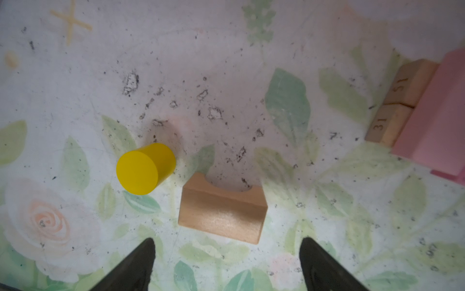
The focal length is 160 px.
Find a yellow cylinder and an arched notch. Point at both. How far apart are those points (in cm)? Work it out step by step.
Yellow cylinder: pixel (144, 168), depth ≈ 10.9 cm
Arched notch: pixel (223, 211), depth ≈ 11.2 cm
Difference across the image ≈ 5.9 cm
Depth difference = 11.2 − 10.9 = 0.3 cm
Total distance = √(difference across the image² + depth difference²) = √(5.9² + 0.3²) = 5.9 cm
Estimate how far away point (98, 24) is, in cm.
12.1
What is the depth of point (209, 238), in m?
0.152
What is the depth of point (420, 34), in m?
0.106
